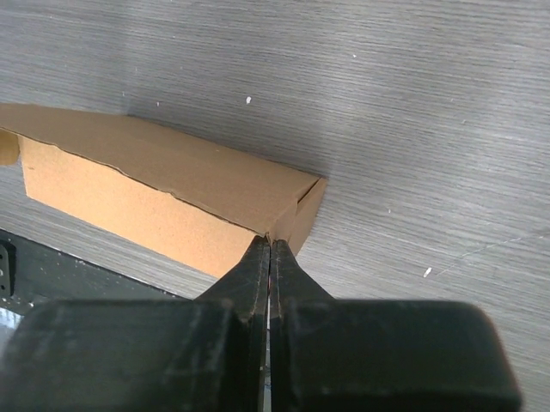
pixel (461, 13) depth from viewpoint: 20.3 cm
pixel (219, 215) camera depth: 13.9 cm
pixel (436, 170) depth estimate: 22.9 cm
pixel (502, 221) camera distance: 22.5 cm
